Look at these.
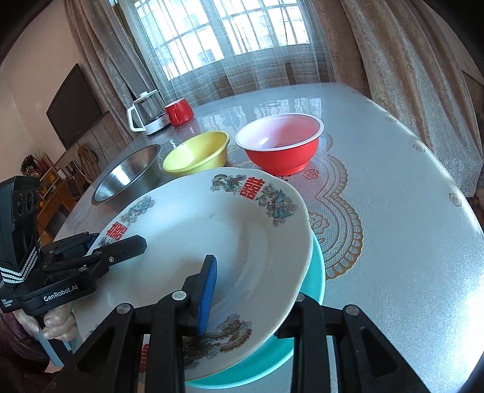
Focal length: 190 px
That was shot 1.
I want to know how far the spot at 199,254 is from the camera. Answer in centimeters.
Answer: Roughly 15.4 cm.
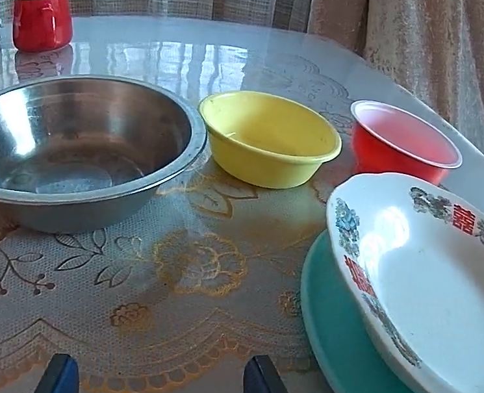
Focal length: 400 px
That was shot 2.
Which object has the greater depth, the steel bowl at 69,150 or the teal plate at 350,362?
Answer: The steel bowl.
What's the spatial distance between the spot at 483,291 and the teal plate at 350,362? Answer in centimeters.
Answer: Roughly 13.5 cm.
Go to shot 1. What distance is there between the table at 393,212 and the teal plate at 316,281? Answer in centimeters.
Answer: Roughly 12.0 cm.
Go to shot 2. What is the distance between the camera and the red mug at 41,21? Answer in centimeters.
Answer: Roughly 46.8 cm.
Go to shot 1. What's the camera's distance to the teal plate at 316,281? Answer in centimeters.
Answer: Roughly 12.1 cm.
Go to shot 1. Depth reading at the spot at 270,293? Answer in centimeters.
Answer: Roughly 8.7 cm.
